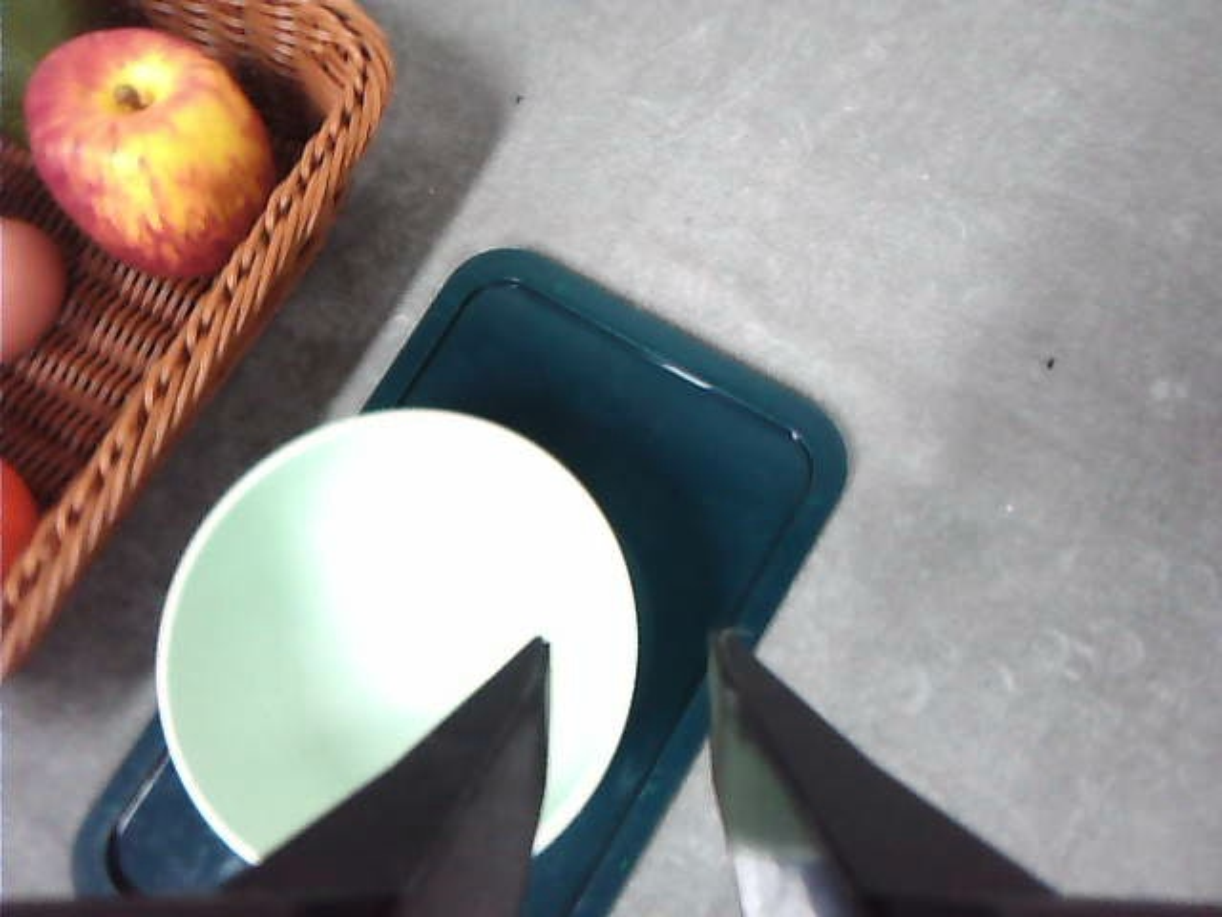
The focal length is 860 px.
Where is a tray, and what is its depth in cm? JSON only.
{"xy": [715, 469], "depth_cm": 30.3}
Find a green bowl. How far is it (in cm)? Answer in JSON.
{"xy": [379, 564], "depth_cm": 29.9}
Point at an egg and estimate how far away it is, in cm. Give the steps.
Position in the image: (31, 262)
Edge pixels: (33, 226), (33, 344)
Apparent size = 344 − 226 = 118 px
True size ≈ 4.1 cm
Depth = focal length × true size ÷ apparent size = 860 × 4.1 ÷ 118 = 29.9 cm
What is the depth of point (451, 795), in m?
0.081
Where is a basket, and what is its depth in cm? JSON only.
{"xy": [100, 402], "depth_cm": 31.4}
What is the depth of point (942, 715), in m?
0.286
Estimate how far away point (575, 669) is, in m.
0.271
